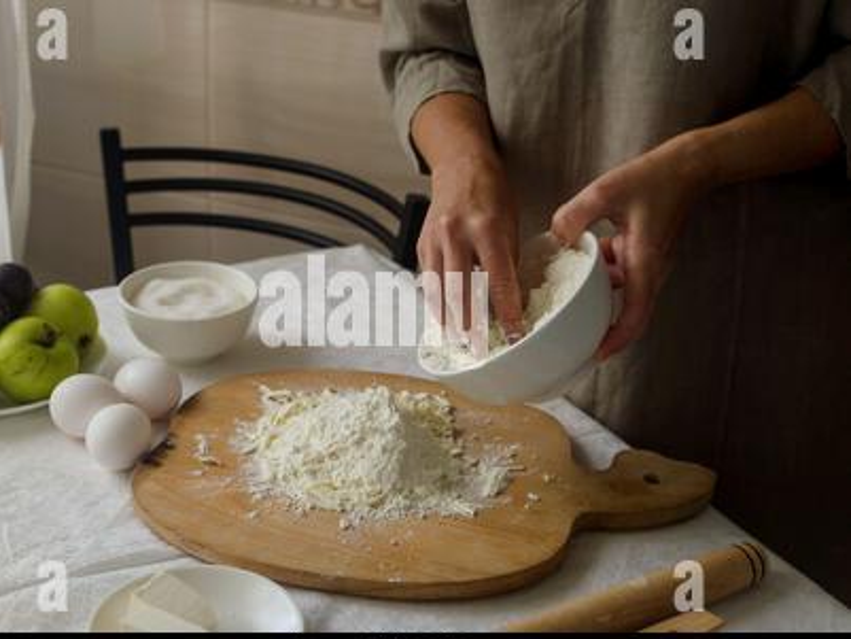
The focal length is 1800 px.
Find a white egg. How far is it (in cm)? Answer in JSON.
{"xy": [81, 402], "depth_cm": 130.0}
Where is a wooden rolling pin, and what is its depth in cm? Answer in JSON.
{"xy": [650, 595], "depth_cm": 111.5}
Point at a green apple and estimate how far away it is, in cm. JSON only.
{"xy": [30, 359], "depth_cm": 133.6}
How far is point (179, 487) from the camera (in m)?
1.236
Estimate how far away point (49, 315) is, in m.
1.389
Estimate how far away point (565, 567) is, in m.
1.188
